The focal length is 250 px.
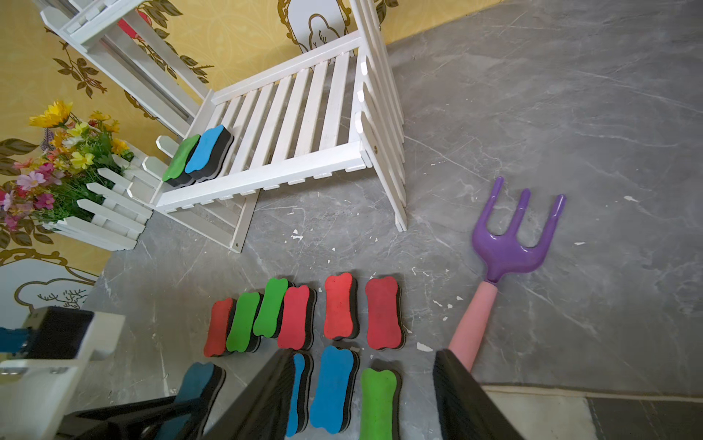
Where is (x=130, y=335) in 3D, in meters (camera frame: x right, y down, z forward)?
(-0.391, 0.180, 0.421)

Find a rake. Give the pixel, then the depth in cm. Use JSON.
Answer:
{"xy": [509, 247], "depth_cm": 26.5}

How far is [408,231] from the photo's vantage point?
32.6 cm

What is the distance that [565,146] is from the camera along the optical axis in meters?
0.303

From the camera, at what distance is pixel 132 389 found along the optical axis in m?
0.368

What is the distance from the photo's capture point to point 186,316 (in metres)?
0.394

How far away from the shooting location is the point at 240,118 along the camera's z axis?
34.9 centimetres

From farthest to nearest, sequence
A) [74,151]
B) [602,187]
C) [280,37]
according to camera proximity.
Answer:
[280,37]
[74,151]
[602,187]

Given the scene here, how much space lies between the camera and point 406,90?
455mm

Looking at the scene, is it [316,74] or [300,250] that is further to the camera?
[300,250]

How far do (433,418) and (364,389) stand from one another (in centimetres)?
6.7

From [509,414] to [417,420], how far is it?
8.0 centimetres

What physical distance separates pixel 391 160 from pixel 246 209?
0.920 ft

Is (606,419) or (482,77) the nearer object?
(606,419)

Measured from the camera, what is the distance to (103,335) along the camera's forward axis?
18.3 cm

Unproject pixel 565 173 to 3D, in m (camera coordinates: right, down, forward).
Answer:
(0.241, -0.053, 0.288)

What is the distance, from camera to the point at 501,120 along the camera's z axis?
35.2cm

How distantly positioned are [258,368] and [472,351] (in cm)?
25.5
